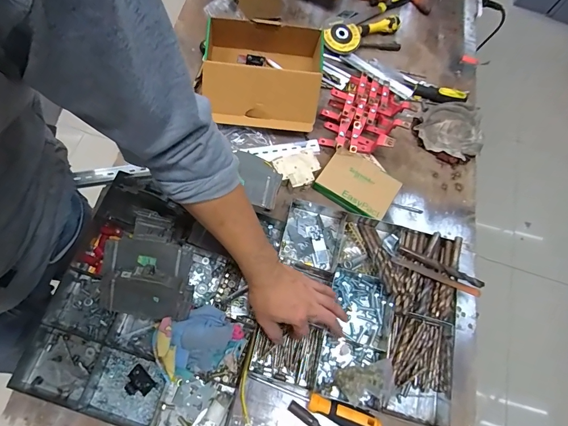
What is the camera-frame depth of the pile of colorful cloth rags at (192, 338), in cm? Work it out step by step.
Edge pixels: (154, 356), (242, 328)
True span across the line of sight ≈ 13.7 cm
Span in pixels = √((242 − 154)² + (356 − 328)²) = 92 px
Focal length ≈ 340 px
Distance from the camera = focal length × true span / span in pixels = 340 × 13.7 / 92 = 50.6 cm
